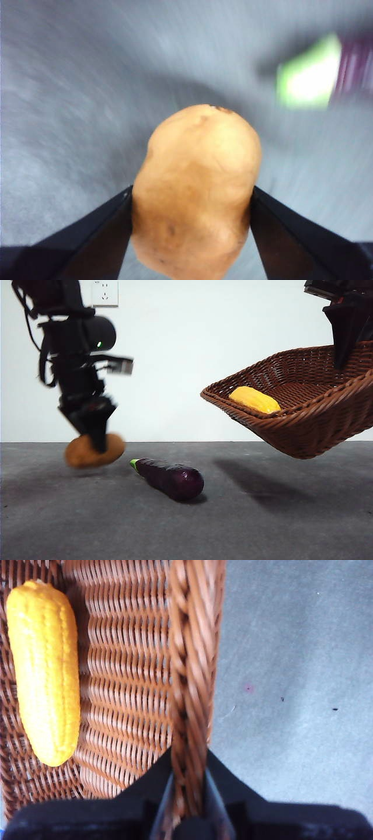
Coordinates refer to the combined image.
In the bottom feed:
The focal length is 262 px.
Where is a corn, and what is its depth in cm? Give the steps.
Position in the image: (43, 671)
Endpoints: (35, 581), (61, 764)
Span in pixels = √((61 − 35)² + (764 − 581)²) = 185 px
Physical span ≈ 13.6 cm
Distance from the camera = focal length × physical span / span in pixels = 262 × 13.6 / 185 = 19.3 cm
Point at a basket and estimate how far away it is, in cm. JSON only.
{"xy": [192, 676], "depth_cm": 9.3}
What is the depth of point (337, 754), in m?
0.284
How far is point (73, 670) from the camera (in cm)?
19.9
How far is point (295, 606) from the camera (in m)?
0.276
